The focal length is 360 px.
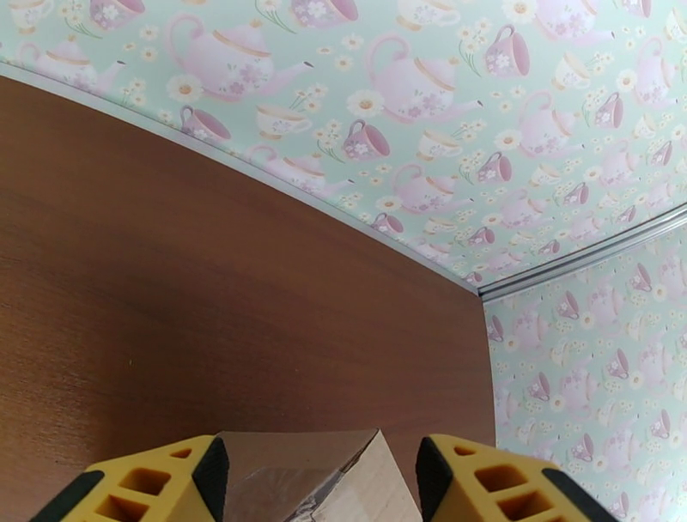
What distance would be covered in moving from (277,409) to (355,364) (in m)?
0.124

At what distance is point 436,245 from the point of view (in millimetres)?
636

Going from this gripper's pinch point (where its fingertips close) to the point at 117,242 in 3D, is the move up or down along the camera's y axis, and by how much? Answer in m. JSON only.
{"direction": "up", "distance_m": 0.071}

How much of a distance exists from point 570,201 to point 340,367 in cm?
47.0

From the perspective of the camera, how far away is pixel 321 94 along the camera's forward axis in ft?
1.106

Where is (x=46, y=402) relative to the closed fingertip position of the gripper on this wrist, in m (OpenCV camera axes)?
(-0.200, 0.046, 0.090)

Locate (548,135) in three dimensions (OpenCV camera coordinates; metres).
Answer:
(0.285, -0.172, 0.370)

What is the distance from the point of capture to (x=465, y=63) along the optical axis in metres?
0.293

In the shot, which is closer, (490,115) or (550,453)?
(490,115)

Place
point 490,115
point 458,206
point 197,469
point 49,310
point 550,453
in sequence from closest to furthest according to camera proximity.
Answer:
point 197,469 → point 49,310 → point 490,115 → point 458,206 → point 550,453

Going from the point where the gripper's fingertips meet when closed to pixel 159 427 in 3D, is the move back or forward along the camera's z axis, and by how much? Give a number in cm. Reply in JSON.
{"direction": "forward", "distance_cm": 14.7}

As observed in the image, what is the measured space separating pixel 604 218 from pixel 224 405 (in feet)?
2.342

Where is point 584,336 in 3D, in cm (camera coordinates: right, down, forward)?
(56.2, 14.6, 61.7)

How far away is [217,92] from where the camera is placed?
325mm

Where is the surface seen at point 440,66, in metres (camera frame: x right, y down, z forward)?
(0.114, -0.200, 0.300)

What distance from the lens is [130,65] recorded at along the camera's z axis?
273 mm

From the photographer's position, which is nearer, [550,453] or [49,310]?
[49,310]

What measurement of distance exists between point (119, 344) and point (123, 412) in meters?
0.053

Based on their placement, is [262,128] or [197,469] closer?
[197,469]

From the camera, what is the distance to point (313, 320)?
1.275 ft

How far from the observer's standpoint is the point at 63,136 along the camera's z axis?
242 millimetres

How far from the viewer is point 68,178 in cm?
23.9

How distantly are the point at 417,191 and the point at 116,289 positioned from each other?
0.400 meters

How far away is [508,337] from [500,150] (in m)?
0.513

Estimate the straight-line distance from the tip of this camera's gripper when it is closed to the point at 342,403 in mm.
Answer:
306

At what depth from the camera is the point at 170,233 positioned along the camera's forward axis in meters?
0.301

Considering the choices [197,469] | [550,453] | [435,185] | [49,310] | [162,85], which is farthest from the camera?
[550,453]
